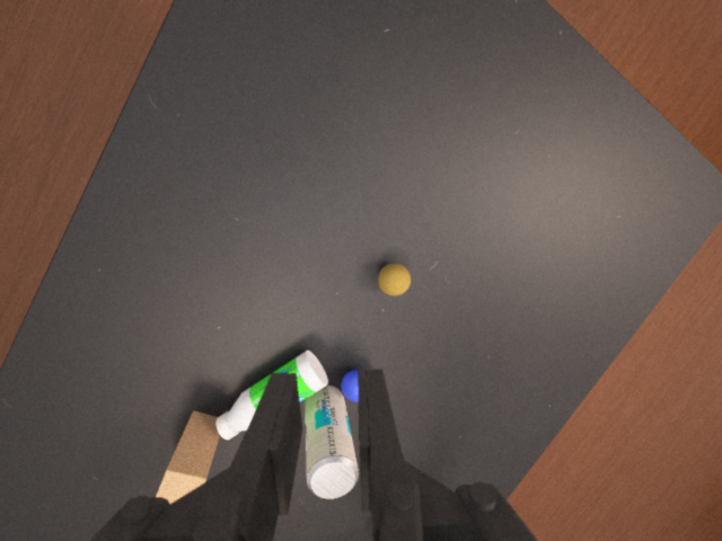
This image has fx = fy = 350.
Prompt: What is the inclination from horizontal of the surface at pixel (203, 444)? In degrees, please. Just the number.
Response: 90

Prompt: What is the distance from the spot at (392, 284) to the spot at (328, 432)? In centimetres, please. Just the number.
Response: 17.9

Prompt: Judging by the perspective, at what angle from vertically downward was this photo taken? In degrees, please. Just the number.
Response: 18

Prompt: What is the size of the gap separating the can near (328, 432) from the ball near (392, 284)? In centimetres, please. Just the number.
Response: 15.0

